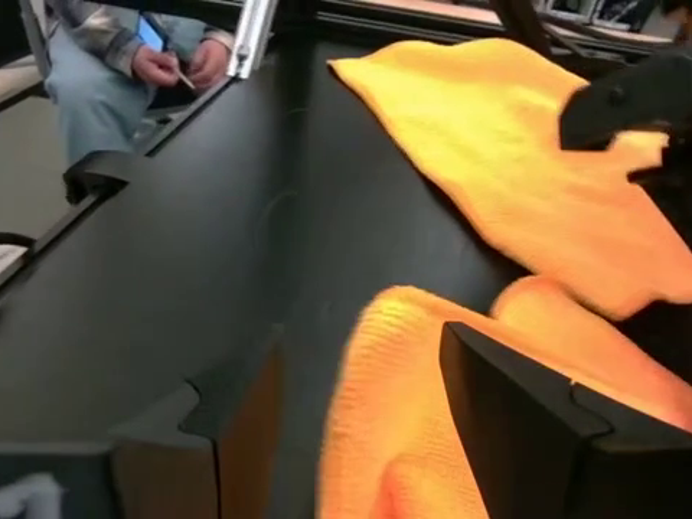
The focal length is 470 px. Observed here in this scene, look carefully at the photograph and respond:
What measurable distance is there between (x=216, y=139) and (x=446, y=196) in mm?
149

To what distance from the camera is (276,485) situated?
15.1cm

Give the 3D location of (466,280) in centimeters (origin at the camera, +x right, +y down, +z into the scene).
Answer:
(5.7, 1.0, 22.8)

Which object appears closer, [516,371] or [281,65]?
[516,371]

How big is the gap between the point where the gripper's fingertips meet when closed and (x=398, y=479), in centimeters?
6.8

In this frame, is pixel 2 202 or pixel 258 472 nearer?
pixel 258 472

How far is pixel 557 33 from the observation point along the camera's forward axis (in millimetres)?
407

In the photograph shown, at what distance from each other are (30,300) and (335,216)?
0.149m

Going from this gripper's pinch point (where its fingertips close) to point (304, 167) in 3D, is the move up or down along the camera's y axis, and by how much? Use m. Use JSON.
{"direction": "up", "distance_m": 0.075}

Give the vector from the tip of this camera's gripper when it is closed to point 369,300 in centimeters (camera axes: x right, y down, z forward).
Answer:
(0.7, 0.0, 10.3)

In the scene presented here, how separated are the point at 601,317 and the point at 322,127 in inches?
8.01

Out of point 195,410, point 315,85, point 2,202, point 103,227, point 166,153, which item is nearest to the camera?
point 195,410

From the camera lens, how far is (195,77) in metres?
1.018

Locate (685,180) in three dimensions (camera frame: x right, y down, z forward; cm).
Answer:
(12.6, -2.9, 18.1)

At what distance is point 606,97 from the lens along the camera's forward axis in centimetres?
15.6

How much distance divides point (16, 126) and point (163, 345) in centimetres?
209.8

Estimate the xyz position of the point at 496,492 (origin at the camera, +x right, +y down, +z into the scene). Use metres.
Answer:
(0.026, 0.040, 0.082)

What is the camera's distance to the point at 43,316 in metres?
0.187

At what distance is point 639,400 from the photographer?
17.7 centimetres

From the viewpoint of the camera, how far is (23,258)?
0.679ft

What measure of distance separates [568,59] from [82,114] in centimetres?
98.1

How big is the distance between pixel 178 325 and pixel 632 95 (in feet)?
0.596

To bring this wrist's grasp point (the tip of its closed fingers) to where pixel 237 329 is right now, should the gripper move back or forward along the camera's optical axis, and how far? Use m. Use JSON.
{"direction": "forward", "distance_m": 0.084}

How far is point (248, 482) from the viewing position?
0.241 ft

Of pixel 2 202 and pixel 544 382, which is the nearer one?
pixel 544 382

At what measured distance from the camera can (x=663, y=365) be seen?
0.671ft

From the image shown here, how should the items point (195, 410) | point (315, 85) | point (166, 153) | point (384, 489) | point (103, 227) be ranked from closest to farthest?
point (195, 410) < point (384, 489) < point (103, 227) < point (166, 153) < point (315, 85)
